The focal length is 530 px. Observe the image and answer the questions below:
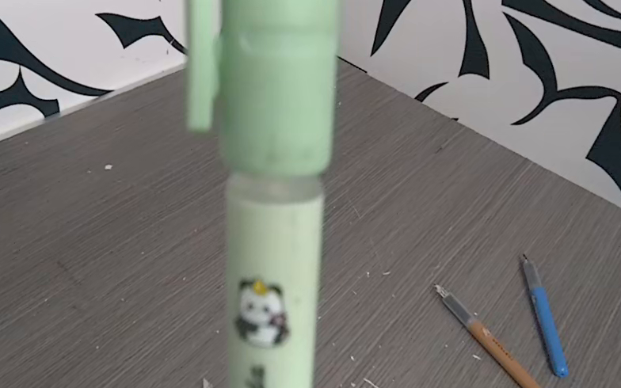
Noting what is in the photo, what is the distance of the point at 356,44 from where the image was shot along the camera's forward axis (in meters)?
0.847

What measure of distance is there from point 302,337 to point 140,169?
515mm

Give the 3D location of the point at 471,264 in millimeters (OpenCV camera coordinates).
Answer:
(150, 61, 523)

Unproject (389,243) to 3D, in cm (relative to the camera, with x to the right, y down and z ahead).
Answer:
(7.4, 4.4, 52.6)

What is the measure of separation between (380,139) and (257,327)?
0.602 metres

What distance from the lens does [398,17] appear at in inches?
30.76

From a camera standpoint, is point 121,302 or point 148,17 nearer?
point 121,302

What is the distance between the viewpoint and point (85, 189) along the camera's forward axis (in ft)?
1.673

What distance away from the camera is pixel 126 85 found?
0.668 meters

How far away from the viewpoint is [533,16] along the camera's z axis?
0.668m

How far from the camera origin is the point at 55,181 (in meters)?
0.513

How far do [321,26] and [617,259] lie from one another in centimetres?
59.3

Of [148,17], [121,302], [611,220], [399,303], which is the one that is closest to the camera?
[121,302]

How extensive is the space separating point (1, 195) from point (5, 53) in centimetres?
15.8

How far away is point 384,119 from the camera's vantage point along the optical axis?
688 millimetres

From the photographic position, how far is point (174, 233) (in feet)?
1.604

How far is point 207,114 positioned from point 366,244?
468 millimetres

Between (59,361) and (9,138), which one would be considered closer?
(59,361)

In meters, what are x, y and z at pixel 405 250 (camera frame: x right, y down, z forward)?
(0.089, 0.050, 0.523)

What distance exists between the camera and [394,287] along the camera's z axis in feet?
1.598

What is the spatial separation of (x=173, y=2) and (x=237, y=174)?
0.693 metres

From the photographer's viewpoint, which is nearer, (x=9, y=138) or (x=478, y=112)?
(x=9, y=138)

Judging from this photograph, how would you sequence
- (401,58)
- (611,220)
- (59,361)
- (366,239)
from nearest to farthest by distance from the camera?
1. (59,361)
2. (366,239)
3. (611,220)
4. (401,58)
